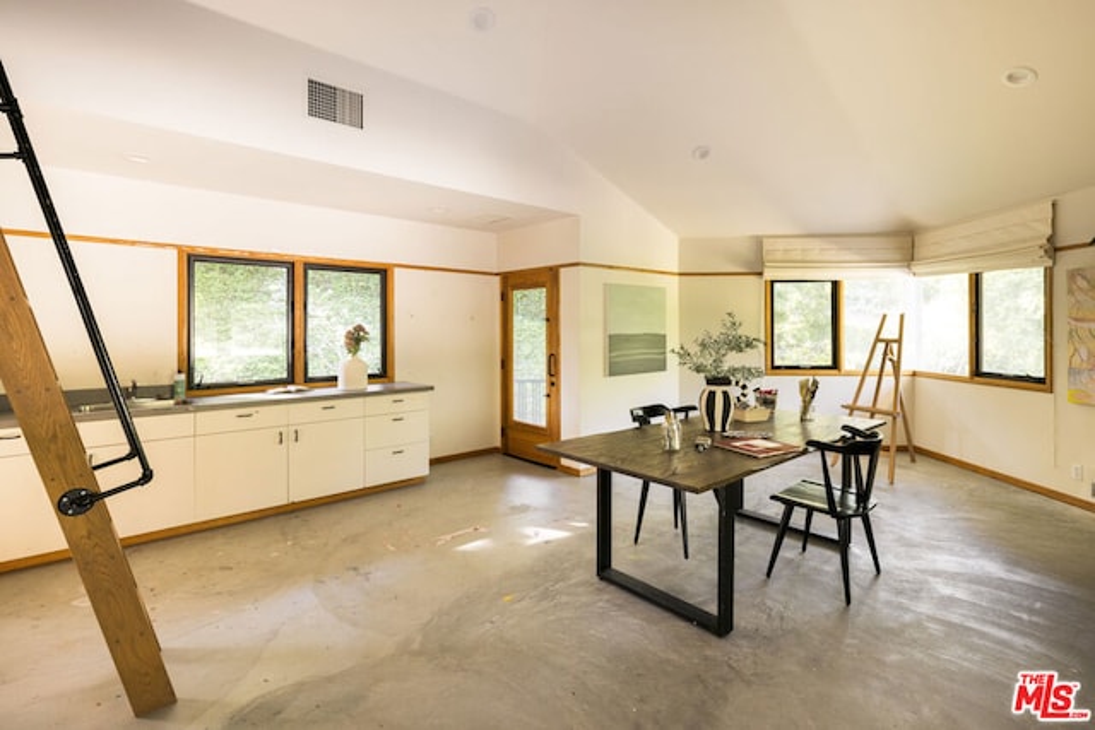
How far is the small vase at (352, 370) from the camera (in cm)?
467.2
